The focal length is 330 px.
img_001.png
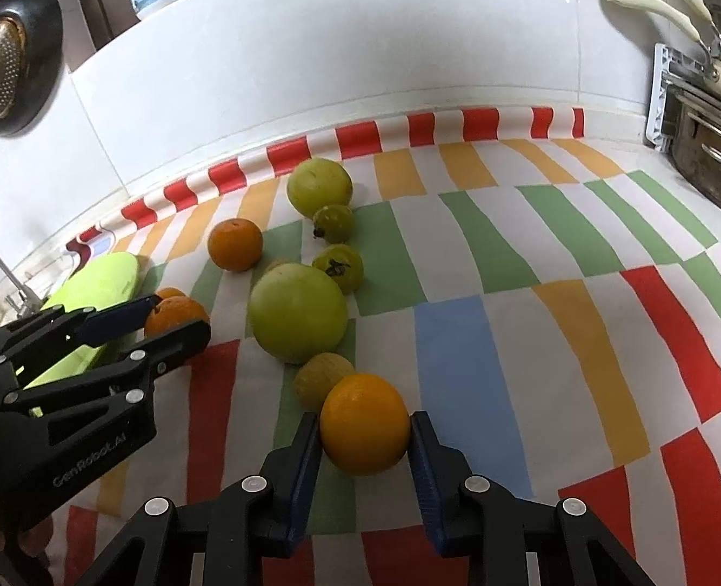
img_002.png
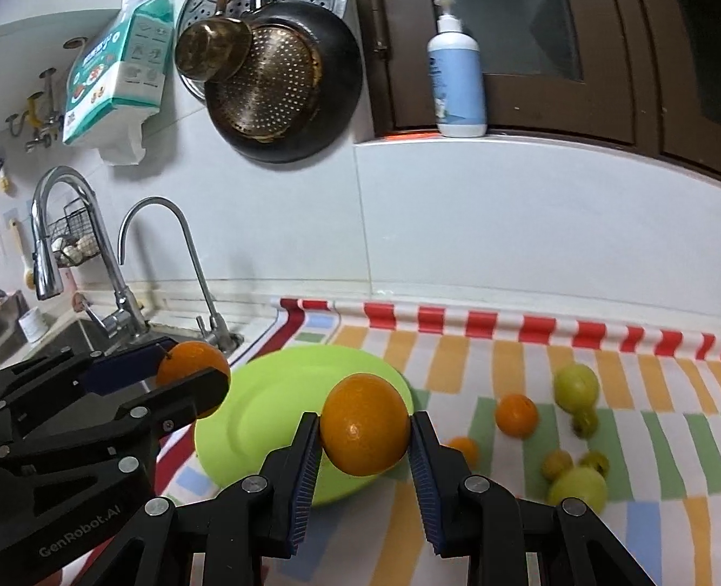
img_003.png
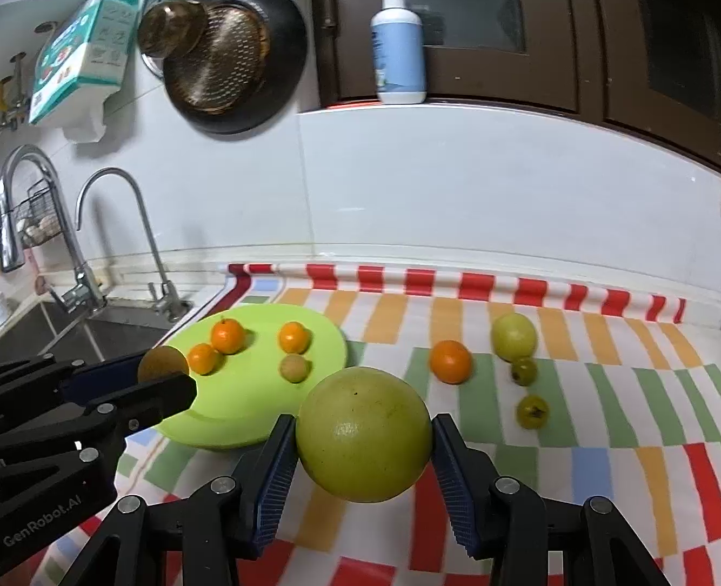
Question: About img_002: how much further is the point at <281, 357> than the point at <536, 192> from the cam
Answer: approximately 0.062 m

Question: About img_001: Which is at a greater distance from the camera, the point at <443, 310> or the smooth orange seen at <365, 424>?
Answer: the point at <443, 310>

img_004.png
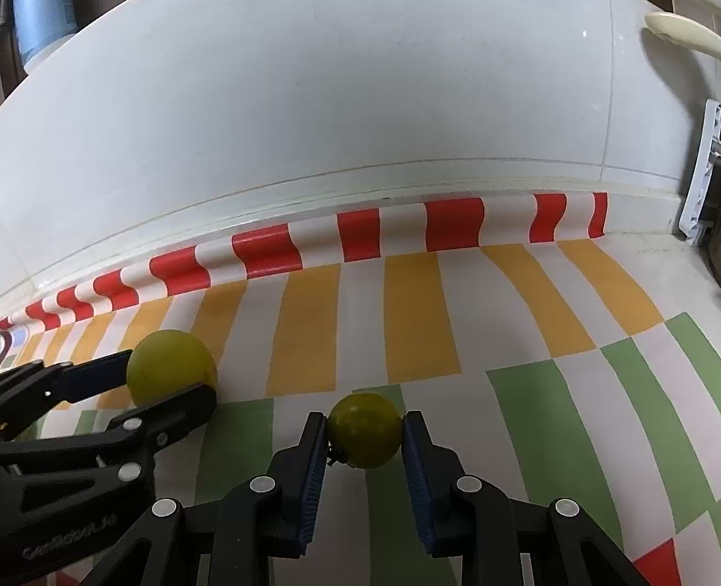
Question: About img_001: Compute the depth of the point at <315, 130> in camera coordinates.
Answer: approximately 0.322 m

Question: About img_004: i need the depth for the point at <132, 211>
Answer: approximately 0.222 m

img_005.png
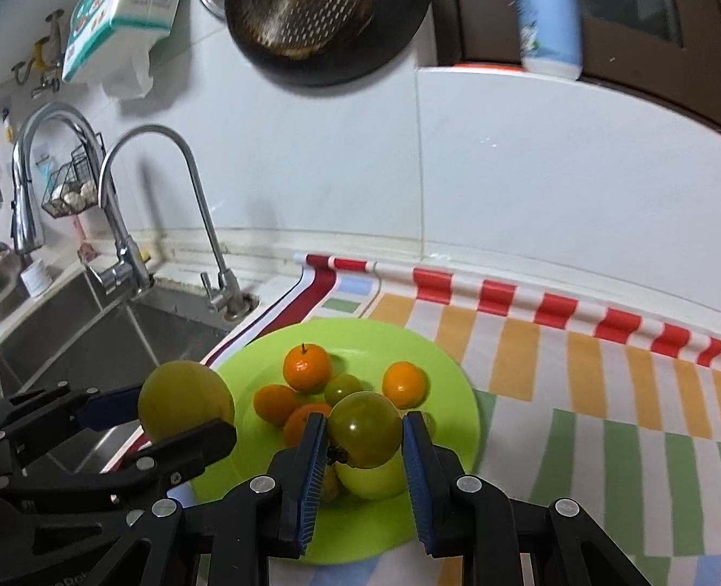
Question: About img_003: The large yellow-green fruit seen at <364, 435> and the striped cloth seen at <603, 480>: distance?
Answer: approximately 0.236 m

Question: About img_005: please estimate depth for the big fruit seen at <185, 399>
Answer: approximately 0.129 m

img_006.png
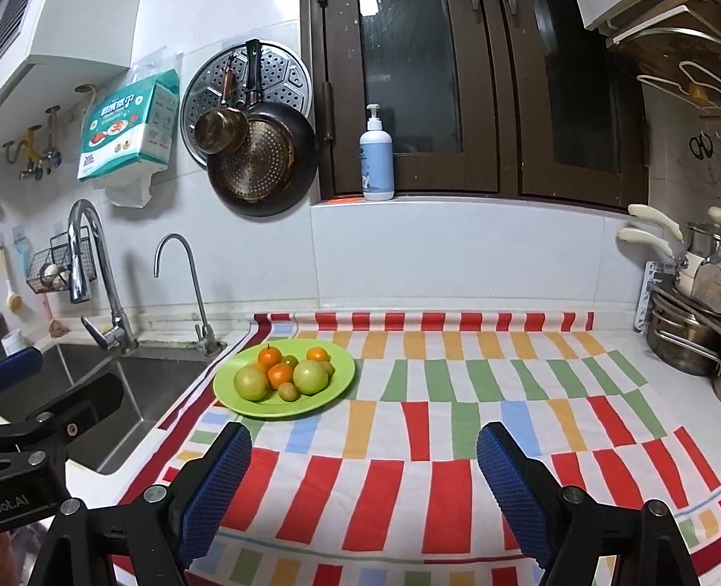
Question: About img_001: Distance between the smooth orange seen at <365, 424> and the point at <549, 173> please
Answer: approximately 0.286 m

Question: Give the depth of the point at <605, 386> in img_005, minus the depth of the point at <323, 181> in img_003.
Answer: -0.191 m

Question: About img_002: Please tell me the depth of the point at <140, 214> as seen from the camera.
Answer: approximately 0.566 m

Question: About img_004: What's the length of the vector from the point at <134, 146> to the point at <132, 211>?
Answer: approximately 0.056 m

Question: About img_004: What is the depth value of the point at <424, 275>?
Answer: approximately 0.221 m

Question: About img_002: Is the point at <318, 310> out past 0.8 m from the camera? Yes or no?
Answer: no

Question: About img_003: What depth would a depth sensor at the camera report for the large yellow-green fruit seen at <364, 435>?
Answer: approximately 0.092 m

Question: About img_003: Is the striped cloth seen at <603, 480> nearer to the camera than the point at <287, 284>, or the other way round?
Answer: the striped cloth seen at <603, 480>

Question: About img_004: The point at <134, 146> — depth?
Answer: approximately 0.190 m

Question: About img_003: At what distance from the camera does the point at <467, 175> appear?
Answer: approximately 0.375 m

